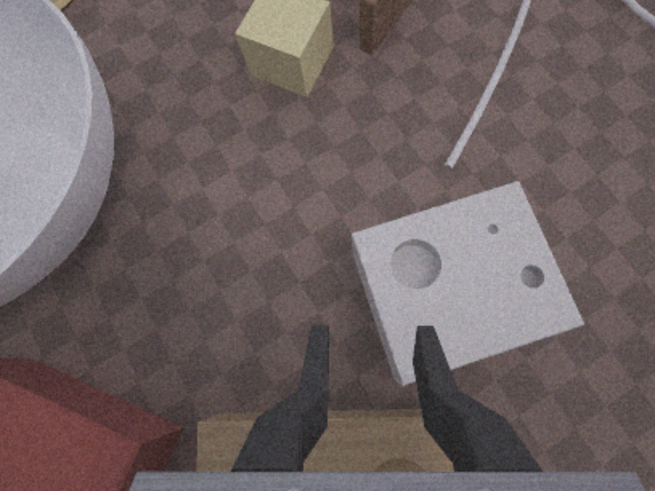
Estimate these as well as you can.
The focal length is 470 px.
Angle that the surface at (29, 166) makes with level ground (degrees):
0
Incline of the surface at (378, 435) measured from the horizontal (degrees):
0
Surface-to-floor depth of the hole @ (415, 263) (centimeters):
1.0
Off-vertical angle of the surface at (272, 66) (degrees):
0
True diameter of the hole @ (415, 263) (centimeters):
2.0
